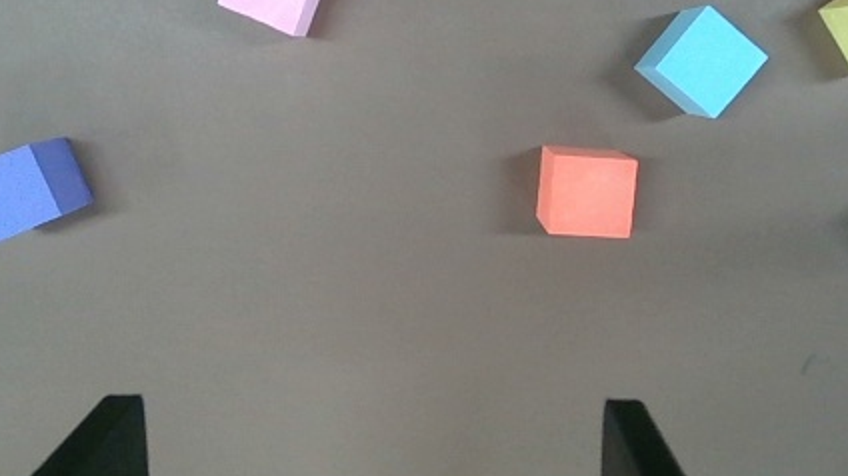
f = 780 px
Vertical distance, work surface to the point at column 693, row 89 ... 0.06 m
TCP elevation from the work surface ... 0.48 m
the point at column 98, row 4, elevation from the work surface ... 0.00 m
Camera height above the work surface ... 0.63 m
